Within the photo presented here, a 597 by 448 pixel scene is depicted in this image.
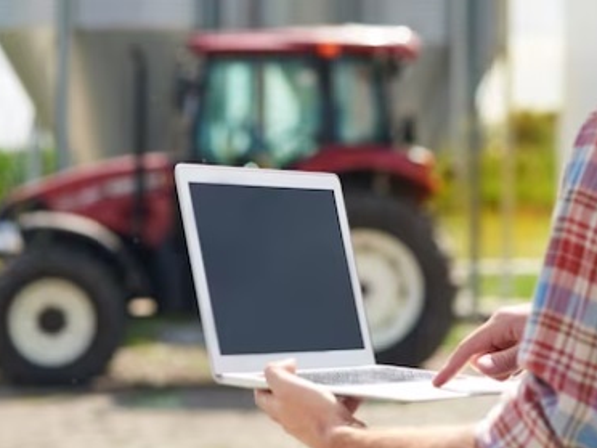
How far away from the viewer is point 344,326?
166 centimetres

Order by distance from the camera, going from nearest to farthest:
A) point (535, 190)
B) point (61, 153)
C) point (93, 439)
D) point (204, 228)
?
1. point (204, 228)
2. point (93, 439)
3. point (61, 153)
4. point (535, 190)

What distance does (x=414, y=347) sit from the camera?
960 cm

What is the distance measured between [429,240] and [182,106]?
159cm

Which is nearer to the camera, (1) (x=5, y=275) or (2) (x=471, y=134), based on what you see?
(1) (x=5, y=275)

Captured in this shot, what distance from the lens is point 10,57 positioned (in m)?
13.8

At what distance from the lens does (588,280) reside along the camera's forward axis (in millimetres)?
1208

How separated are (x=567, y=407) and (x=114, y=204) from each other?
9.14 m

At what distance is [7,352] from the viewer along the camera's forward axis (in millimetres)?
9500

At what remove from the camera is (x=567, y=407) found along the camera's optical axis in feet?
3.96

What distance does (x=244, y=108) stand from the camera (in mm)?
9868

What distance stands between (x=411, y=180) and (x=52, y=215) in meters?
2.09

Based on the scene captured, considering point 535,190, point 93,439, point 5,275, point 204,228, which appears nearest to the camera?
point 204,228

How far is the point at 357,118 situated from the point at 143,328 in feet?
7.90

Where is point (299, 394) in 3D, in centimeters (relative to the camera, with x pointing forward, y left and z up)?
(141, 0, -14)

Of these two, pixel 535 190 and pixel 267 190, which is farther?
pixel 535 190

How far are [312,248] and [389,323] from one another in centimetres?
790

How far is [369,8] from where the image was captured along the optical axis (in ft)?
45.3

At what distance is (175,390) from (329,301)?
7690 mm

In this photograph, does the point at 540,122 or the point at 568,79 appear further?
the point at 540,122

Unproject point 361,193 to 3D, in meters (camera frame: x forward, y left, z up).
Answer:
(9.62, -0.34, 0.17)

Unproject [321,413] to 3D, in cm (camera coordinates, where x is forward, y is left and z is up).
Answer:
(139, -2, -15)

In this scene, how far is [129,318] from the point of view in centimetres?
1038
